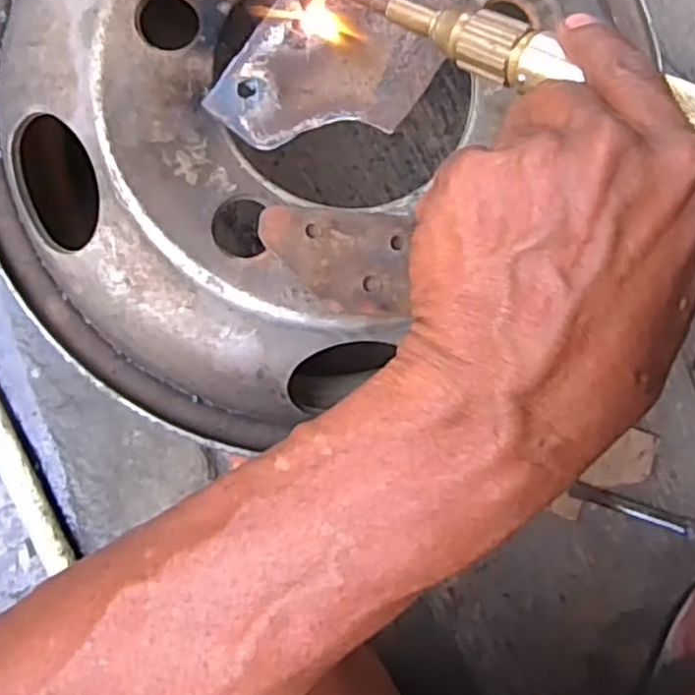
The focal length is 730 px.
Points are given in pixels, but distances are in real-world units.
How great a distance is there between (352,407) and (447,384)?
0.095ft

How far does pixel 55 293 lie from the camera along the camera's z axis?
412mm

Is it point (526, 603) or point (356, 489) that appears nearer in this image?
point (356, 489)

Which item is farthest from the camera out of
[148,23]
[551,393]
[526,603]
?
[526,603]

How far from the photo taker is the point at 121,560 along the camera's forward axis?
0.221 meters

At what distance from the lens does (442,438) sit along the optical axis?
201 millimetres

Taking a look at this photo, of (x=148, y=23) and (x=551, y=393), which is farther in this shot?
(x=148, y=23)

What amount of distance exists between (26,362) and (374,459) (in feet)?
1.513

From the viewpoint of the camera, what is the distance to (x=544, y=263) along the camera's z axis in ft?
0.631

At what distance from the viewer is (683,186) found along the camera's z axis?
19.0 cm

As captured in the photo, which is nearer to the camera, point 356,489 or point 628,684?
point 356,489

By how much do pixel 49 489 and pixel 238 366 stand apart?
0.279 m

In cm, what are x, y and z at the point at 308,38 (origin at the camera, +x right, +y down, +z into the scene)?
(-2.2, -17.4, 37.8)

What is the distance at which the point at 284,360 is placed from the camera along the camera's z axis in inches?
16.03

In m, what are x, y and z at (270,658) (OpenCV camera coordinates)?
(-0.020, 0.076, 0.203)

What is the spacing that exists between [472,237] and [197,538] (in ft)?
0.373

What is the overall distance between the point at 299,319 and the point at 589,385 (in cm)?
22.1

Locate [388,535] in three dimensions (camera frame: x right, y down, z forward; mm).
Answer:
(11, 46, 204)

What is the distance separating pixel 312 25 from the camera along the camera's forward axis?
1.238 ft

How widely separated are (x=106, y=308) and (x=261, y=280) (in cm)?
8.9

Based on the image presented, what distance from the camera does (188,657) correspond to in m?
0.206

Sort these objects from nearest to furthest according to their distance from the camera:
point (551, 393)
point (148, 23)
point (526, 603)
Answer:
point (551, 393)
point (148, 23)
point (526, 603)

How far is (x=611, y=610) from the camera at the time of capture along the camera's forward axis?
692mm
